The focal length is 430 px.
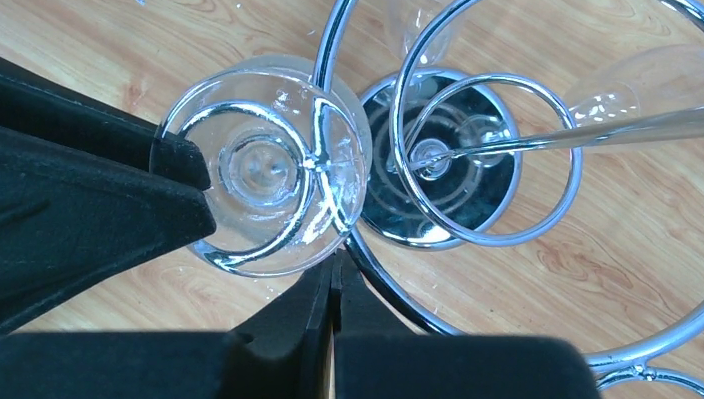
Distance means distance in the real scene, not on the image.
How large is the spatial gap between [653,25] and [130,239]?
1.323 feet

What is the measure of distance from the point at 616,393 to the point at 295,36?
399mm

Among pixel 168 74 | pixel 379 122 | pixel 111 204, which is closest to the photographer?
pixel 111 204

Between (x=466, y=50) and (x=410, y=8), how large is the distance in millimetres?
56

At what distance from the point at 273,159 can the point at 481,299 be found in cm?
28.9

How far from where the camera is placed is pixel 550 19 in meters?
0.341

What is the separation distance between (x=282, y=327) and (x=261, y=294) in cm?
29.8

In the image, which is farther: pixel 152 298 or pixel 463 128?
pixel 152 298

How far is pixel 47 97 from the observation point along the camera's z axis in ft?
0.329

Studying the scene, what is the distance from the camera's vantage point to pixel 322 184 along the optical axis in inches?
4.62

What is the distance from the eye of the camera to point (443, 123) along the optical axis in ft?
1.100

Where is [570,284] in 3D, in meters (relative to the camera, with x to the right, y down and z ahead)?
(0.181, 0.070, 0.353)

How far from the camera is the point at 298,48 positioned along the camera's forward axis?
0.352 m

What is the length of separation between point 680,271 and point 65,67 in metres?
0.539

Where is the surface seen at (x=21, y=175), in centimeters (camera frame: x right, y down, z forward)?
(-6.4, -0.5, 8.3)

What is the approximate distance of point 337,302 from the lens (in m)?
0.097

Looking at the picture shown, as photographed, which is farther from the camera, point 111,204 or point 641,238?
point 641,238

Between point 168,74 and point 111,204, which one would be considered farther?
point 168,74

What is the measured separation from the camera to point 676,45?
13.29 inches

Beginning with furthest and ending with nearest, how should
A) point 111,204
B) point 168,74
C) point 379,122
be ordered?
point 168,74, point 379,122, point 111,204

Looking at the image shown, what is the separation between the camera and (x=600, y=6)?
1.111 ft

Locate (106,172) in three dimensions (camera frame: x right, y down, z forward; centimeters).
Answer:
(-5.2, -0.6, 9.1)

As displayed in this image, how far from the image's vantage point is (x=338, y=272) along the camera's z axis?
118 millimetres
